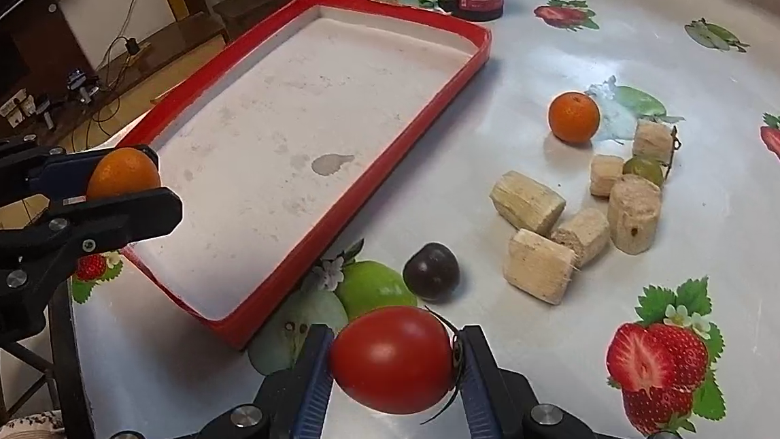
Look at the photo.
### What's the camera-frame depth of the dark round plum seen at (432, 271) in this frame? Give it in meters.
0.200

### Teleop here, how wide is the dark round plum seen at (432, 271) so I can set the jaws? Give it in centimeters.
2.7

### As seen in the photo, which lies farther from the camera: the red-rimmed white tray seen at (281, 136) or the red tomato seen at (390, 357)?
red-rimmed white tray

